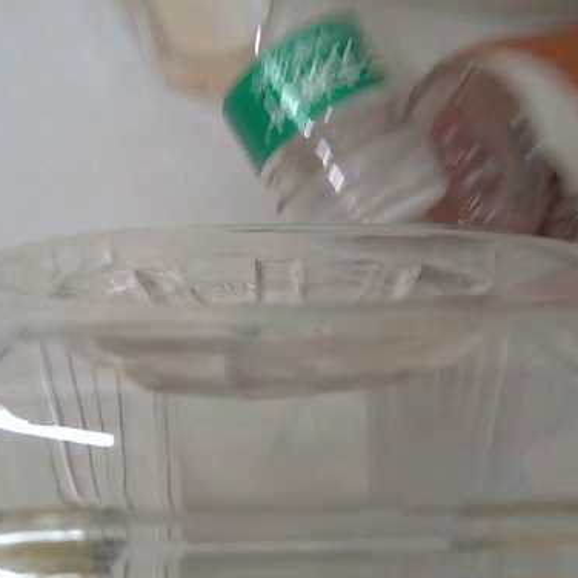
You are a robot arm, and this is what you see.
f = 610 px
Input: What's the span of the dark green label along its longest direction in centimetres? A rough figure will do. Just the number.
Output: 4
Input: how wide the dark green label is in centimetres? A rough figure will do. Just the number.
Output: 2
